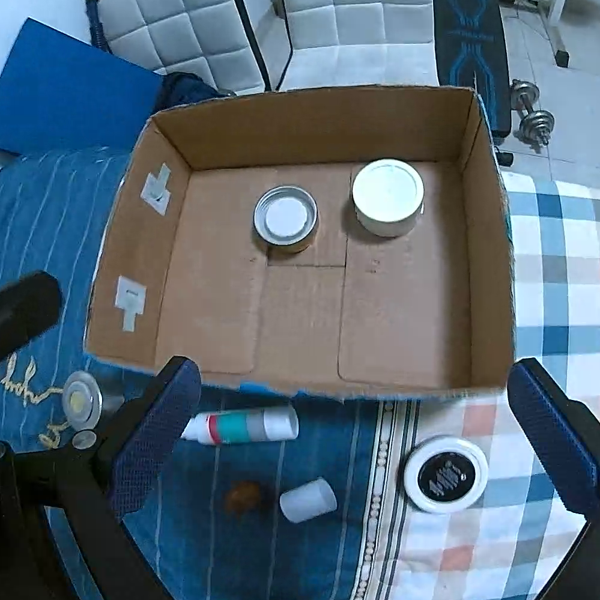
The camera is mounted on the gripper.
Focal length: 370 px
Question: Viewed from the camera, which direction does the bottle located at <241, 427> move if it trades places with the silver lid: left or right?
A: right
B: left
Answer: B

Question: If the photo were rotated 180 degrees, would the silver lid be to the left or right of the black-lidded jar located at <445, 474>?
A: right
B: left
Answer: A

Question: Consider two statements: the black-lidded jar located at <445, 474> is to the right of the small white cap located at <307, 500>, and the black-lidded jar located at <445, 474> is to the left of the small white cap located at <307, 500>. Which statement holds, the first claim or the second claim?
A: the first claim
B: the second claim
Answer: A

Question: If this photo were rotated 360 degrees, which side would the box located at <487, 261> be on, left or right?
A: right
B: left
Answer: A

Question: Starting your eye at the bottle located at <241, 427> in the image and moving it to the white jar located at <387, 195>, does your gaze move right or left?
A: left
B: right
Answer: B

